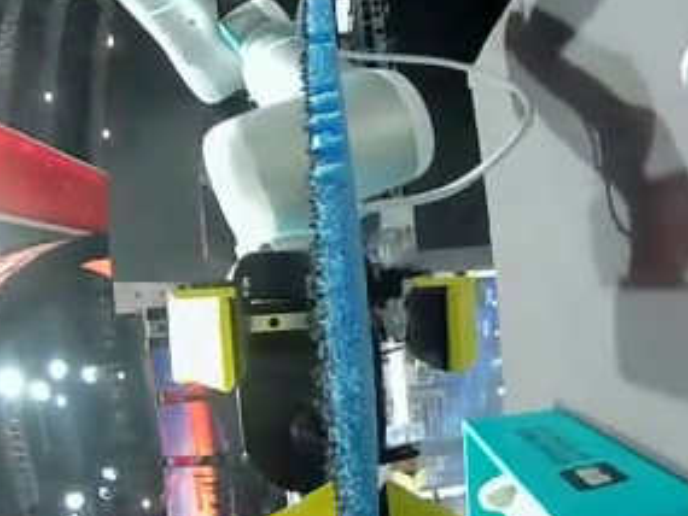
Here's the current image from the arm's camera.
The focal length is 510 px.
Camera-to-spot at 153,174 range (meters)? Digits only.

2.41

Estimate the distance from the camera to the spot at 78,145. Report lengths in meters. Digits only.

5.39

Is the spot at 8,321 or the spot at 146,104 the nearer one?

spot at 146,104

